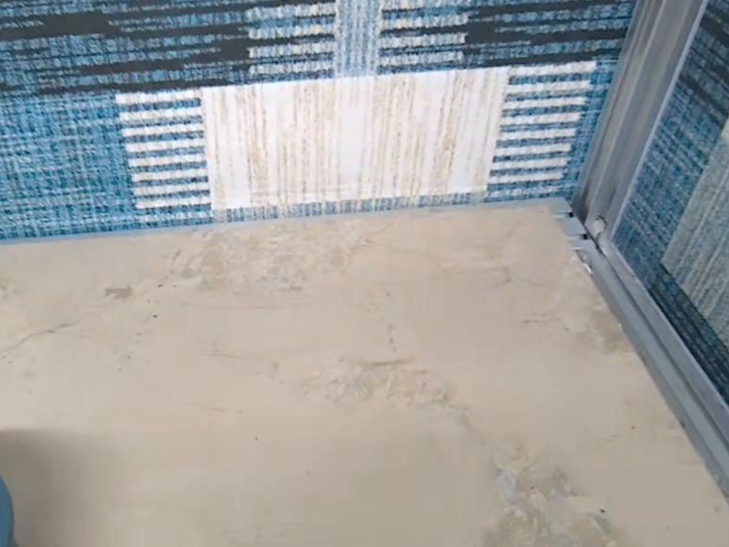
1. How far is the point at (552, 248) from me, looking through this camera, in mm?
561 millimeters.
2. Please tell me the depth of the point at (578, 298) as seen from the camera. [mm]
520 millimeters.
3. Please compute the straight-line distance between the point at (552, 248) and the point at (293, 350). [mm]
238 millimeters.
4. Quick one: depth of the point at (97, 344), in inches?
17.5 inches.
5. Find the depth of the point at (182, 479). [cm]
37.3 centimeters.
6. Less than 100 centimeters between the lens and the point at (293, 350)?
Yes.
